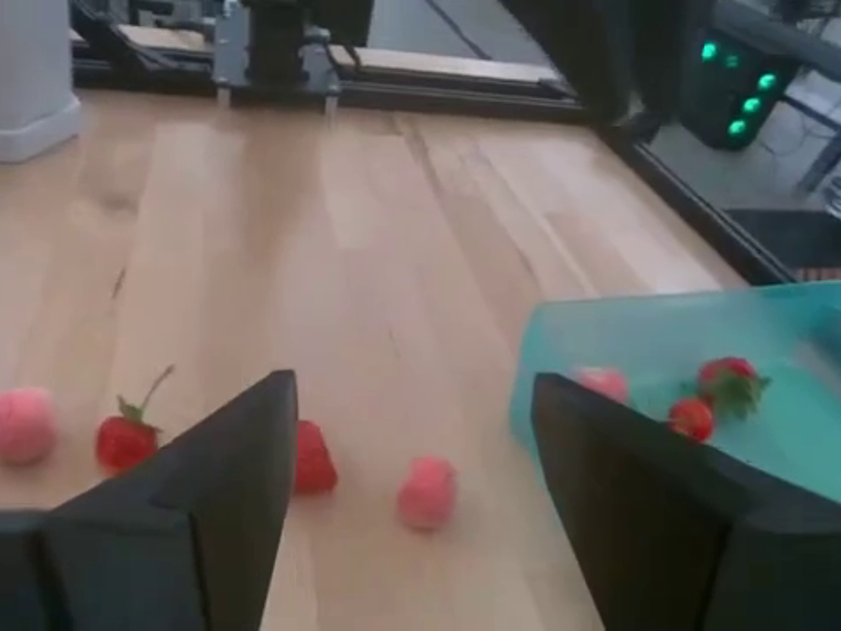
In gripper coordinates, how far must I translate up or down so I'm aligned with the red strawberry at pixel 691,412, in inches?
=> Go 4.0 inches down.
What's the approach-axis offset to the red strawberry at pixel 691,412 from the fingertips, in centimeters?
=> 17.3 centimeters more.
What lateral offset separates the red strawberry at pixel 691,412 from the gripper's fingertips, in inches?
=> Maybe 6.8 inches right.
